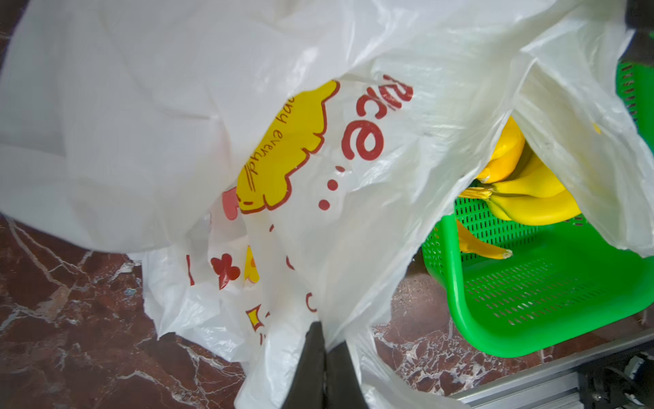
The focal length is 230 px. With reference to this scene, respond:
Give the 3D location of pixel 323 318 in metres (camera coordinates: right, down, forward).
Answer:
(-0.001, 0.040, 0.085)

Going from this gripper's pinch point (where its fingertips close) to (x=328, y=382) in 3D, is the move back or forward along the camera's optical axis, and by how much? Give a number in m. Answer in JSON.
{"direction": "back", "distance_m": 0.029}

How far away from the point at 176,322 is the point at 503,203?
342 millimetres

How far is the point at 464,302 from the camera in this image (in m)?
0.20

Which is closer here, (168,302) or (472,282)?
(168,302)

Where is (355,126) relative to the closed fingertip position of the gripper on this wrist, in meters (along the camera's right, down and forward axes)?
(0.014, -0.086, 0.017)

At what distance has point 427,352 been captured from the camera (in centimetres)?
29.8

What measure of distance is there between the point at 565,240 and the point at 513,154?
166mm

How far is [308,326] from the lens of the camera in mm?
92

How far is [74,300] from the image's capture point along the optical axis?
0.744 ft

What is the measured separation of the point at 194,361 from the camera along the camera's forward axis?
24.8cm

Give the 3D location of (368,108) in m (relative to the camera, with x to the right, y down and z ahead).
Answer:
(0.021, -0.044, 0.112)

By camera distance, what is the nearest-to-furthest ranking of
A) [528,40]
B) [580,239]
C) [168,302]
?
[528,40] → [168,302] → [580,239]

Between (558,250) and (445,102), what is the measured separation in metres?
0.33

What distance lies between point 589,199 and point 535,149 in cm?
4.2

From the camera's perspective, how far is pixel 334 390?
0.06 meters

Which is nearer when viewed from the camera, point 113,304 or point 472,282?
point 113,304

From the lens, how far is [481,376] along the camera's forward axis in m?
0.31

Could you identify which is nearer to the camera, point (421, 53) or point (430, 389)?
point (421, 53)

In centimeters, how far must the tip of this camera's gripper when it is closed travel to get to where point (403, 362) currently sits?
26.0

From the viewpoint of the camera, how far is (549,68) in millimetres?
115

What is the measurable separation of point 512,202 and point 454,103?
0.19 m

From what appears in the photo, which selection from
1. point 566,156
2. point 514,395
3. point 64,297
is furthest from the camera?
point 514,395

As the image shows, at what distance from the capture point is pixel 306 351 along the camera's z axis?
7.6cm

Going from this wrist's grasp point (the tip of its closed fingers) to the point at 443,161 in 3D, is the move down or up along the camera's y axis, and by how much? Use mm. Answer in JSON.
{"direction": "up", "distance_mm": 71}

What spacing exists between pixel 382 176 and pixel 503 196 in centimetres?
21.9

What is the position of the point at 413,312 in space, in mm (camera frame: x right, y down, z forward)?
(112, 130, 292)
